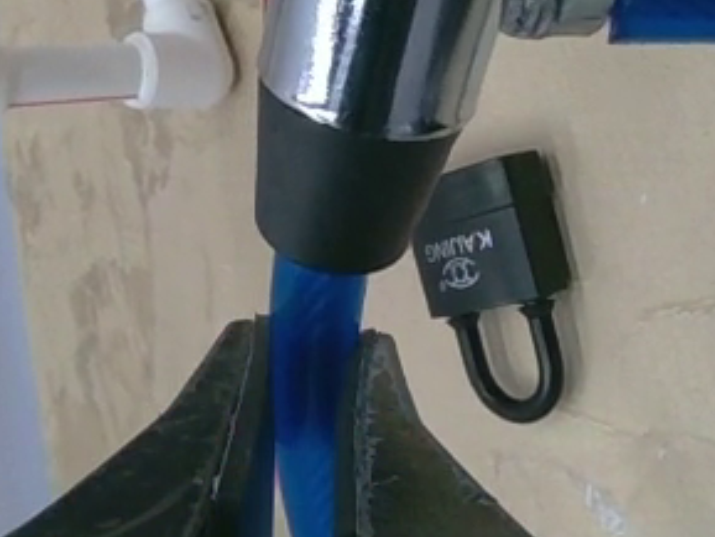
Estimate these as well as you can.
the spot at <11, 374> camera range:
735 millimetres.
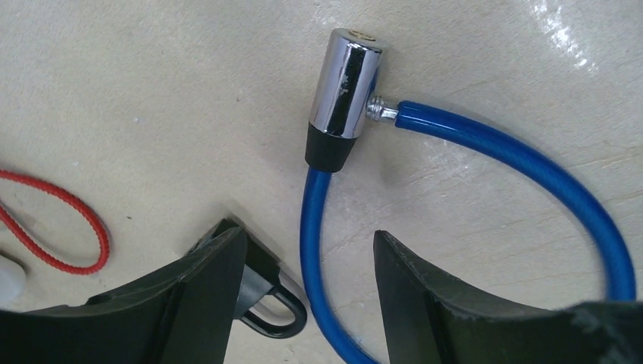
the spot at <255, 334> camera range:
239 millimetres.
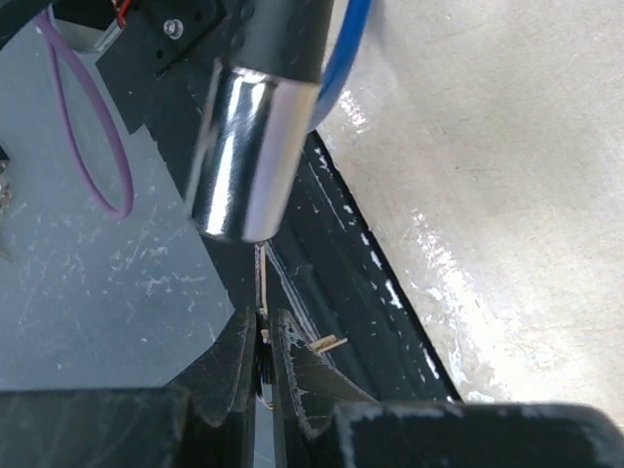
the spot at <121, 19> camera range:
346 millimetres.
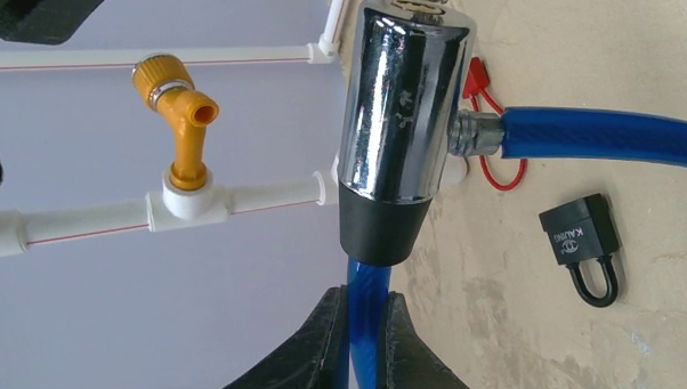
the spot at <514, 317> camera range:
492 millimetres.
